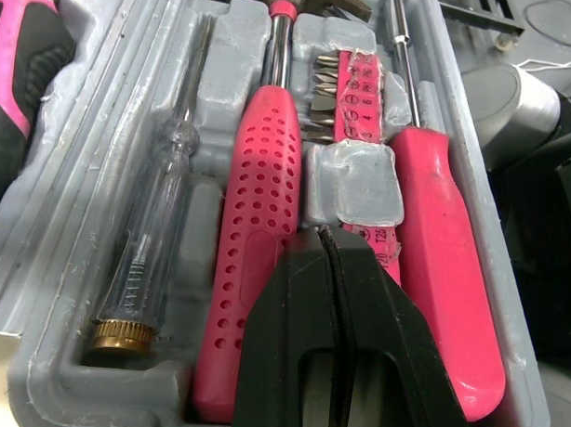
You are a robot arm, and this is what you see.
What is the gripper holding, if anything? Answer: Nothing that can be seen
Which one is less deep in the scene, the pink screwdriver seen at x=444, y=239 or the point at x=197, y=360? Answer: point at x=197, y=360
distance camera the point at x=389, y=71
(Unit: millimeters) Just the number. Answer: 155
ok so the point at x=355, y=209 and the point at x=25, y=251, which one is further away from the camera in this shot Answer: point at x=355, y=209
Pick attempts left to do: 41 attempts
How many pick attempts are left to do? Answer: 41 attempts
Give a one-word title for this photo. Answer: Toolkit
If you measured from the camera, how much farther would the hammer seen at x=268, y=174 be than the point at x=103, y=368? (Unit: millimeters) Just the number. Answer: 28
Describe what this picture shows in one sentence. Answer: A black gripper is positioned over a grey moulded tray holding pink-handled hand tools, a clear-handled tester screwdriver and a set of screwdriver bits.
